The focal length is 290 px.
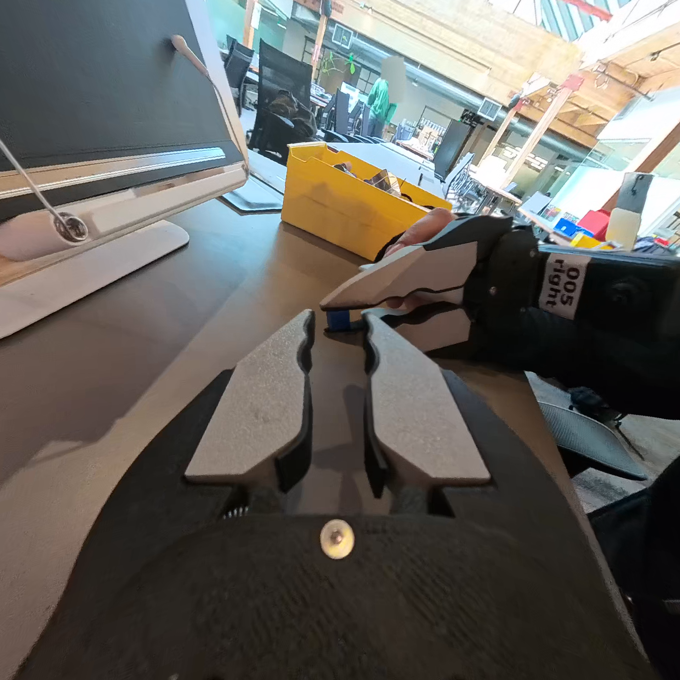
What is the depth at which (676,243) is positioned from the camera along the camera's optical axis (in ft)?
11.770

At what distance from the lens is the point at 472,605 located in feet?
0.139

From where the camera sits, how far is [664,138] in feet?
9.657

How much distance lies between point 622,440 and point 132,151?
2.659m

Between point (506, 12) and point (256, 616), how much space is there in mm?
7617

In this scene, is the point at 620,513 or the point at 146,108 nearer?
the point at 146,108

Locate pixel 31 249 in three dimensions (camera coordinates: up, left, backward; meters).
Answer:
(0.036, 0.124, -0.115)

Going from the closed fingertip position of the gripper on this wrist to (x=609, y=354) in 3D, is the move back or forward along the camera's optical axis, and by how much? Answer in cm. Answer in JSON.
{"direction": "forward", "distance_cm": 18.9}

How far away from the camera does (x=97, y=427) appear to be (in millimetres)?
152

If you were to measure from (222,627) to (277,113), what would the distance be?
2.317 meters

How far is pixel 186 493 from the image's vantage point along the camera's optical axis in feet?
0.198

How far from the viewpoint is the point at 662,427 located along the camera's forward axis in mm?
2190

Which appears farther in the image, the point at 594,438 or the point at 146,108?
the point at 594,438

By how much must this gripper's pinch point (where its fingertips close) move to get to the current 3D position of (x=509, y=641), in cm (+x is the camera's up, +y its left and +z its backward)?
(-5.6, -2.4, 11.3)

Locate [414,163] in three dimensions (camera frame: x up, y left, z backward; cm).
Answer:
(175.9, -73.9, -284.2)

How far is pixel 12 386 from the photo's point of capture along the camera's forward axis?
0.497ft

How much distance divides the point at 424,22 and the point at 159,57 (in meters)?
7.211

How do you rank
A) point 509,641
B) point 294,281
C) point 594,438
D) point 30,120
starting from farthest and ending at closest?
point 594,438 → point 294,281 → point 30,120 → point 509,641

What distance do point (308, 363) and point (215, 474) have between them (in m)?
0.053

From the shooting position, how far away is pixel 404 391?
0.086 metres

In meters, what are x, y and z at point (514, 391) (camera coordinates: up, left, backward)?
(-0.060, -0.204, -0.333)

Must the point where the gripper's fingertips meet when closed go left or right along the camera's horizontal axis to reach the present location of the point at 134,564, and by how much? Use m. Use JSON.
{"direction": "left", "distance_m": 0.036}

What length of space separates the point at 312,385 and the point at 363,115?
4635 mm

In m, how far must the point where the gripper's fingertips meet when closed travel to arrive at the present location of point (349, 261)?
0.302

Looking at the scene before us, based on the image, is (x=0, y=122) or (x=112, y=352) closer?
(x=0, y=122)

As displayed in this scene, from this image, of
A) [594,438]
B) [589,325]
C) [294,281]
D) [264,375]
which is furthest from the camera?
[594,438]

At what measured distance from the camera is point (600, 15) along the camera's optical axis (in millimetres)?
4129
